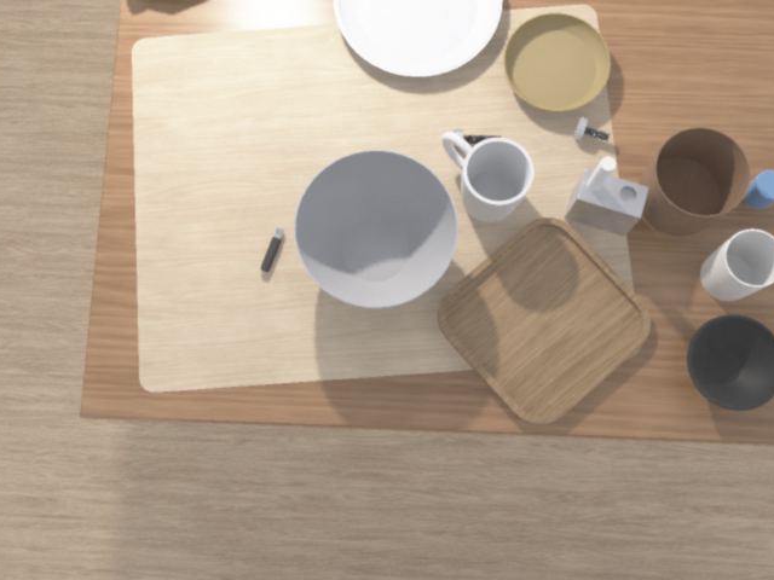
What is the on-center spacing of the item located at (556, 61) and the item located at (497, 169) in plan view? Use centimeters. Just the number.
16.8
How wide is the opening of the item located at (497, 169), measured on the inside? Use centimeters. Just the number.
6.5
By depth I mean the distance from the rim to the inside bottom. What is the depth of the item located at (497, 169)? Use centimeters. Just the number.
8.2
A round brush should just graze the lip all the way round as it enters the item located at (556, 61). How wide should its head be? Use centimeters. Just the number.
11.6
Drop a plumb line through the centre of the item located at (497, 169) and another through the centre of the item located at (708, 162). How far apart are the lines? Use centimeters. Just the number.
20.7
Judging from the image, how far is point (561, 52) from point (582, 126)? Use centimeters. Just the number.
9.9
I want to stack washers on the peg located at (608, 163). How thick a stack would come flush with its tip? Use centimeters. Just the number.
6.5
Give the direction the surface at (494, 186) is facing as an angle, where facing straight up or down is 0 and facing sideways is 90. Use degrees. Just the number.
0
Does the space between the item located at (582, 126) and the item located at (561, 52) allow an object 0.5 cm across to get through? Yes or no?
Yes.
